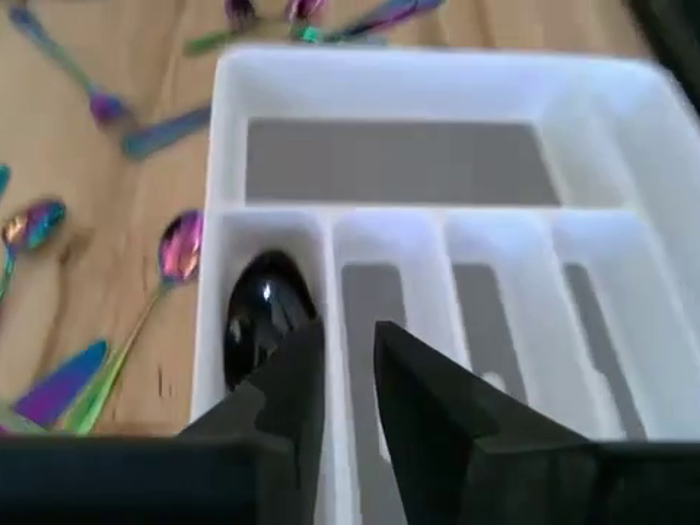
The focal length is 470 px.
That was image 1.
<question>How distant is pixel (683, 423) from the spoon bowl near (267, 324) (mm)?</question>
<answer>221</answer>
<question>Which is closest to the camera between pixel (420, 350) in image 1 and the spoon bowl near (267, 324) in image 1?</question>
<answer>pixel (420, 350) in image 1</answer>
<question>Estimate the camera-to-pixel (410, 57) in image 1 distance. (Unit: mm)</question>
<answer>318</answer>
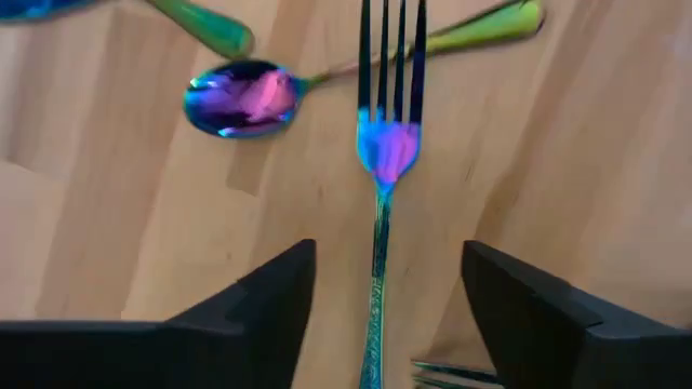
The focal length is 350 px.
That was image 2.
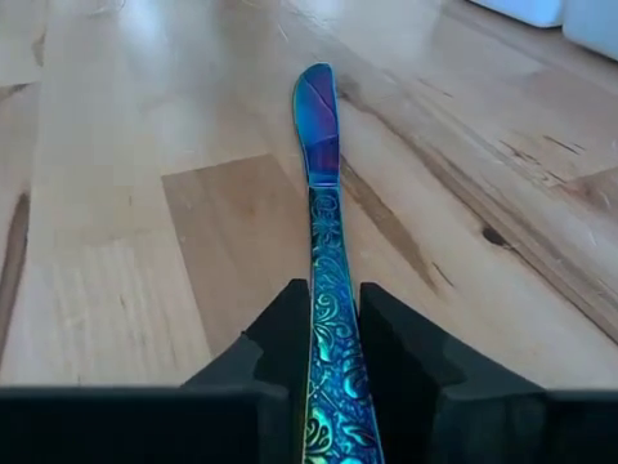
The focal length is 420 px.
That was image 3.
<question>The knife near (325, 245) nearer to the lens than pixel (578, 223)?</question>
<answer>Yes</answer>
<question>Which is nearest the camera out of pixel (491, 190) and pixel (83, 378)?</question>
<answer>pixel (83, 378)</answer>
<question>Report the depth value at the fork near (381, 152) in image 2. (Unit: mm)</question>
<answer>136</answer>
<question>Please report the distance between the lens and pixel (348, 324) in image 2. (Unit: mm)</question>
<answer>146</answer>
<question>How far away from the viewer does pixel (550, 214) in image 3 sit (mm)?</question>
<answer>144</answer>
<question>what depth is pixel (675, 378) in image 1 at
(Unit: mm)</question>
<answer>268</answer>
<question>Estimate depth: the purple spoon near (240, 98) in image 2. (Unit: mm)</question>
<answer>133</answer>
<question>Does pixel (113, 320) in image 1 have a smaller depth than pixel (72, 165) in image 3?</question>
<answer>No</answer>
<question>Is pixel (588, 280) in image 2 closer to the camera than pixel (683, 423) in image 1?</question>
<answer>Yes</answer>
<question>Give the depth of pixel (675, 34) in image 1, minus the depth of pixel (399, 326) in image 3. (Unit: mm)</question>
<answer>354</answer>
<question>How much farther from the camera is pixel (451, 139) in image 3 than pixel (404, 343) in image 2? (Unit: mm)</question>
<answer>31</answer>
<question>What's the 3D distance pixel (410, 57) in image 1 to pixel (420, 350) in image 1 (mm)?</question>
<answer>276</answer>
